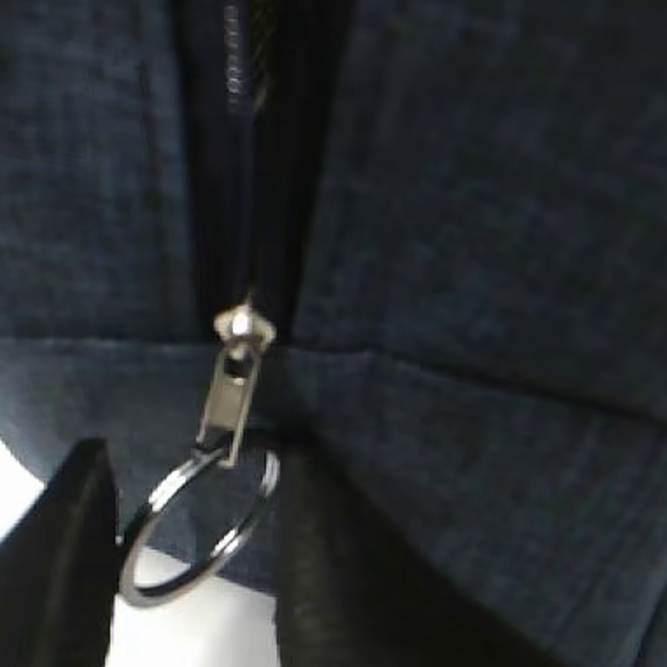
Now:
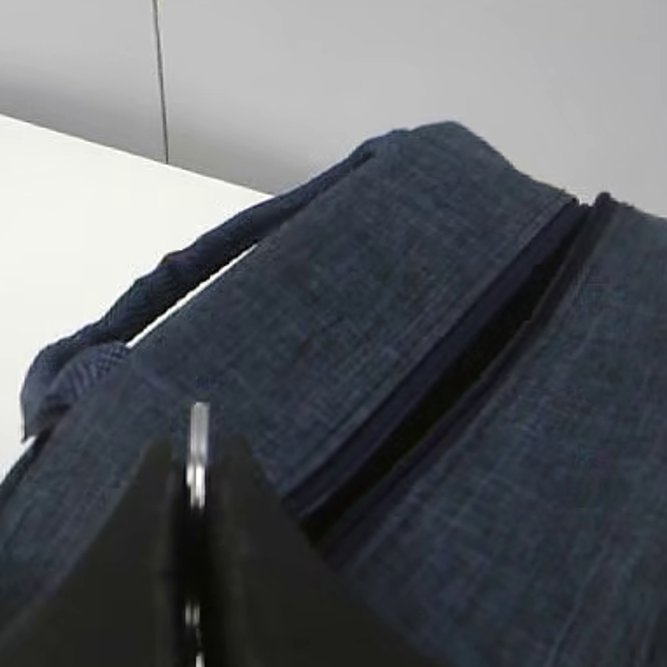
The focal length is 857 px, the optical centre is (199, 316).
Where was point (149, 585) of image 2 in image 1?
on the gripper
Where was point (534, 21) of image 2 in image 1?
out of view
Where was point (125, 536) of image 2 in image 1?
on the gripper
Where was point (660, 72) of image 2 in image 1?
out of view
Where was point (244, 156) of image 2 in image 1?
out of view
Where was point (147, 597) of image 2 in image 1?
on the gripper
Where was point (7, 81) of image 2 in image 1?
out of view
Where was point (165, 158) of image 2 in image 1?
out of view
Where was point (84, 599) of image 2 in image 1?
on the gripper
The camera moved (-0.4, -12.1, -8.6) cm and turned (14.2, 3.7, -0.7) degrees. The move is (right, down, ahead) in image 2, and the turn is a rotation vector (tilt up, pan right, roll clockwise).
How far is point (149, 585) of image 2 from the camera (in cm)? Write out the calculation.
Match in image 1: it moves with the camera, so can't triangulate
Estimated depth ≈ 8.2 cm
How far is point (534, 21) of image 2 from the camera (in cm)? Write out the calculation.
Match in image 1: out of view, so can't triangulate
Estimated depth ≈ 47.2 cm
